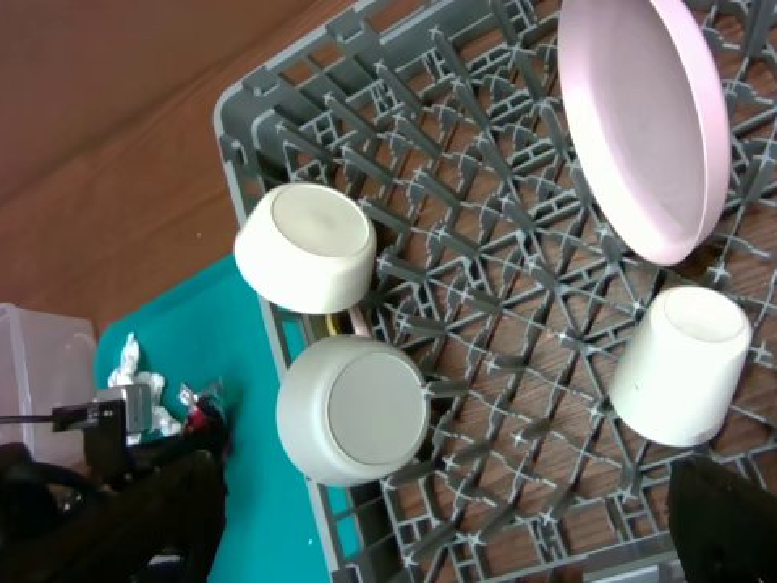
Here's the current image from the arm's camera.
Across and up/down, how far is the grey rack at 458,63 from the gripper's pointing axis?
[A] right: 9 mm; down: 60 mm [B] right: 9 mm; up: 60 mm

[B] right: 9 mm; up: 60 mm

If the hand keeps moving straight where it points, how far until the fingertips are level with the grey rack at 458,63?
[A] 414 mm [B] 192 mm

[A] 414 mm

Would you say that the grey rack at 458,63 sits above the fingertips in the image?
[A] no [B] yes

[B] yes

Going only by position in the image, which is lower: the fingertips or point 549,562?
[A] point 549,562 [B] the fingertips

[A] point 549,562

